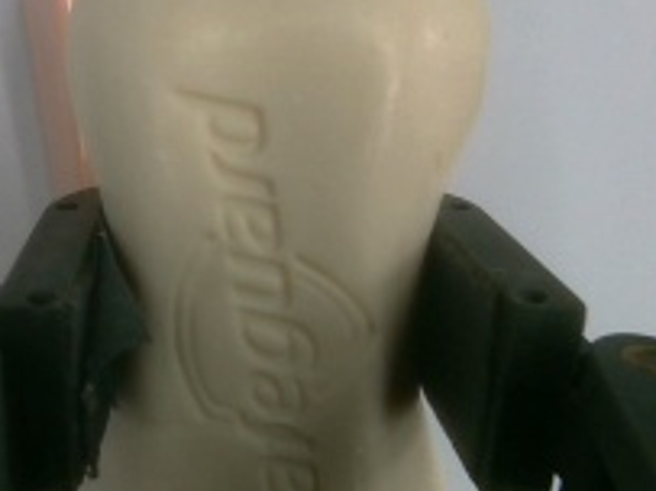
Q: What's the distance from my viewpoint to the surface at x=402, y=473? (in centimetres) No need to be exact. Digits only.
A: 9
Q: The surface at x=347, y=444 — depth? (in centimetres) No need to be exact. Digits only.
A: 9
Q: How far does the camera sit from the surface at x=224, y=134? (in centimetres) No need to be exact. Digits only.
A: 7
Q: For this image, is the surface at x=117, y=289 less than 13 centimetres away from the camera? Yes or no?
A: yes
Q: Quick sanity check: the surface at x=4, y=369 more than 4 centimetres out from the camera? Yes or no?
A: yes
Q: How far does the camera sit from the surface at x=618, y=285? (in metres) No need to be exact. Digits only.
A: 0.26
